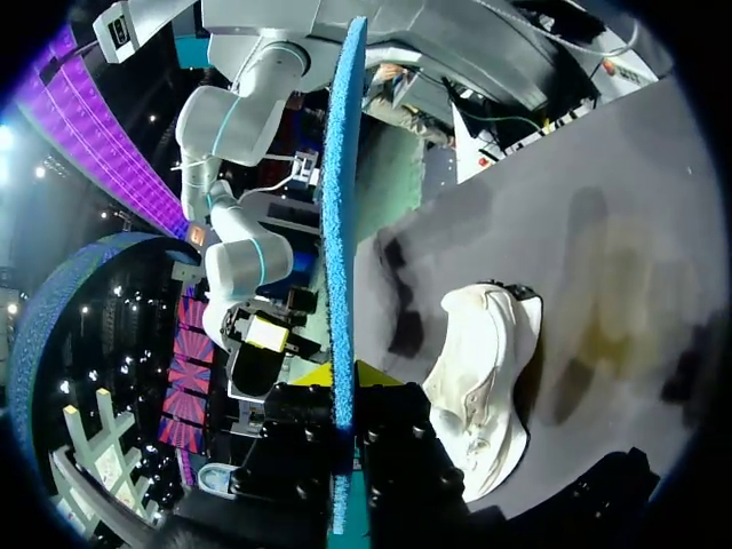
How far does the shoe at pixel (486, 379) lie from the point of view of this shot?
about 0.18m
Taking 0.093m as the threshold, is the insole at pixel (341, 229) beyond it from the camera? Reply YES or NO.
NO
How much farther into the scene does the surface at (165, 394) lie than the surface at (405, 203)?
about 2.35m
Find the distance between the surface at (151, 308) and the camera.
about 4.80m
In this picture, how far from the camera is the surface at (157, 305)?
about 5.08m
